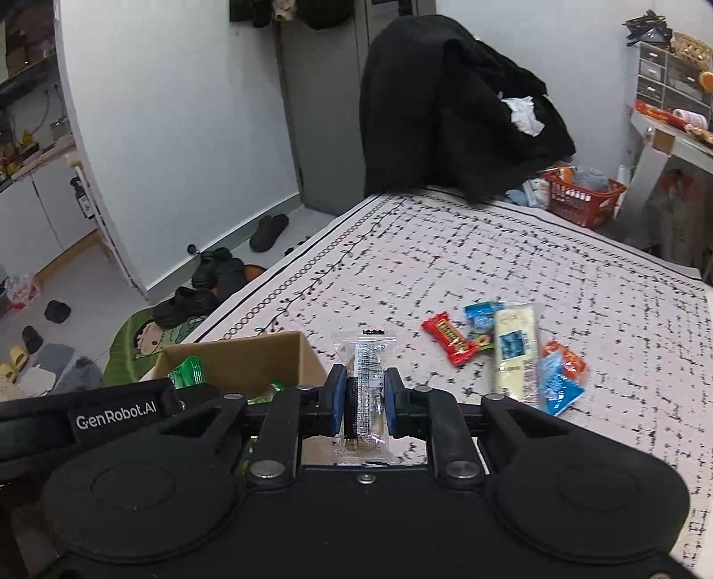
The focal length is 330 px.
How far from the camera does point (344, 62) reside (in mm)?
1042

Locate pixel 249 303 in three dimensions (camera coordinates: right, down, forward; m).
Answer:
(-0.157, 0.014, 0.433)

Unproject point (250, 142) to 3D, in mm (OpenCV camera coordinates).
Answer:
(-504, -662, 1285)

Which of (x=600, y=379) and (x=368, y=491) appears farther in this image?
(x=600, y=379)

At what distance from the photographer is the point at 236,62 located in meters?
1.046

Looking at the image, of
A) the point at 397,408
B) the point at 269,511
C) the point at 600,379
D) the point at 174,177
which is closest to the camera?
the point at 269,511

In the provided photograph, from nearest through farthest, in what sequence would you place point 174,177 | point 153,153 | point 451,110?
point 451,110
point 153,153
point 174,177

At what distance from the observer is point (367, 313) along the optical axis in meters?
0.407

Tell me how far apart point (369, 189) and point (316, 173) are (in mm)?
946

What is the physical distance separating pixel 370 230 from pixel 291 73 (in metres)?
1.155

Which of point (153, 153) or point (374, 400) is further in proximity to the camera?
point (153, 153)

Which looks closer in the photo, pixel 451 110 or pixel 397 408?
pixel 397 408

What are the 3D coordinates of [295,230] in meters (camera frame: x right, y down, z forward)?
(-0.324, -0.291, 1.487)

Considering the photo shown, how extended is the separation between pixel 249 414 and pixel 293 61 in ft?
5.017

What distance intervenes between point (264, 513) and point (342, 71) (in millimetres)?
1365

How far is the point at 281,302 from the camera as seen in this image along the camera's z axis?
17.15 inches

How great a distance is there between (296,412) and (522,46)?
1043 mm

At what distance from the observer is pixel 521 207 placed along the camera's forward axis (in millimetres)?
544

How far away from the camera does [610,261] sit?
0.420m

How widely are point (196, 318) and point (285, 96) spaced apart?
1.051m

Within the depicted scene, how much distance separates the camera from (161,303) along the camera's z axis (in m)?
1.042

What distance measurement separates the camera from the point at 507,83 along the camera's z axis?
0.568m

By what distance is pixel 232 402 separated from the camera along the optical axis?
0.283ft
